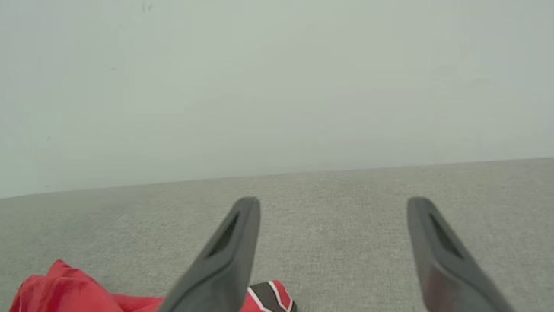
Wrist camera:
distant one of the surface at (396,148), the surface at (100,297): the surface at (396,148)
the surface at (116,277) camera range: 35.0 cm
the surface at (68,153) depth value: 85.2 cm
